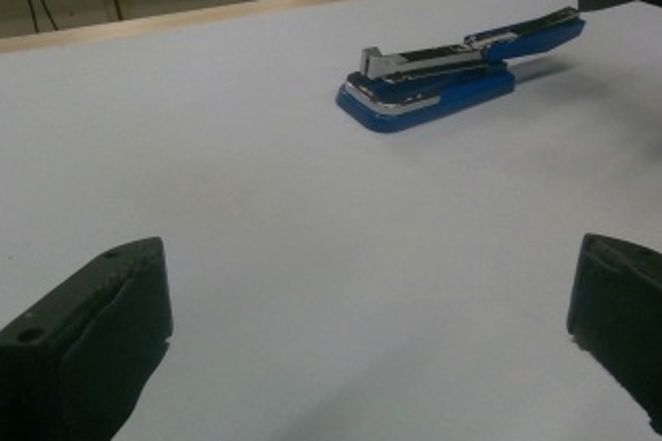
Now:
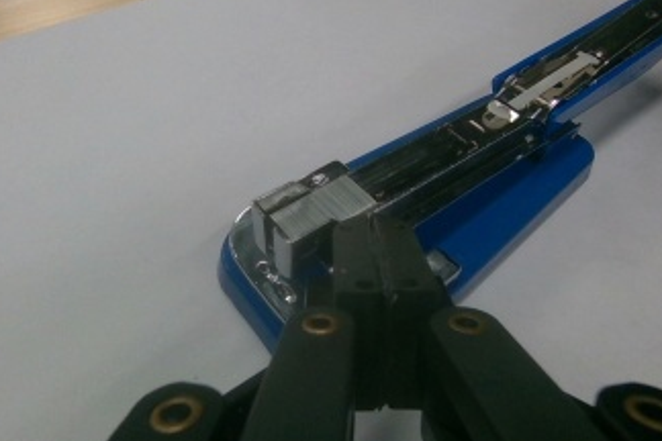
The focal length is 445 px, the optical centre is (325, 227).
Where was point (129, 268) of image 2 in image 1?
[298, 96]
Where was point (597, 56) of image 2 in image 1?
[517, 33]
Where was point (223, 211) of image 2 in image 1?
[337, 85]
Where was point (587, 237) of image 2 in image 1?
[505, 108]
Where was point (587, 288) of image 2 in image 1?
[499, 121]
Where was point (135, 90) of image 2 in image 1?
[289, 44]
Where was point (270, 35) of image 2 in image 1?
[356, 29]
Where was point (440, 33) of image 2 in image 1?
[449, 36]
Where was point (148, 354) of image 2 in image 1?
[310, 117]
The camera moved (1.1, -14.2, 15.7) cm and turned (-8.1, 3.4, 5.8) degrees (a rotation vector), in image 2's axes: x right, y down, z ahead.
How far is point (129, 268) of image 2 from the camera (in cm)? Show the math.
Same point in image 1: (298, 96)
Lens distortion: small
With the camera's turn undone = (298, 96) rotated by (8.1, -3.4, -5.8) degrees = (252, 28)
Disparity in y = 28 − 268 = -240 px
Pixels from centre = 28 − 227 = -199 px
Depth = (focal length × move down − pixels from centre × move ahead) ÷ disparity = (445 × (-14.2) − (-199) × 15.7) ÷ (-240) = (-6319 − (-3124.3)) ÷ (-240) = -3194.7 ÷ (-240) = 13.3 cm
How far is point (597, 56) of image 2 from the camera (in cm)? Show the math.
Same point in image 1: (517, 33)
Lens distortion: small
With the camera's turn undone = (517, 33) rotated by (8.1, -3.4, -5.8) degrees = (475, -60)
Disparity in x = 475 − 597 = -122 px
Pixels from centre = 475 − 325 = 150 px
Depth = (focal length × move right − pixels from centre × move ahead) ÷ disparity = (445 × 1.1 − 150 × 15.7) ÷ (-122) = (489.5 − 2355) ÷ (-122) = -1865.5 ÷ (-122) = 15.3 cm
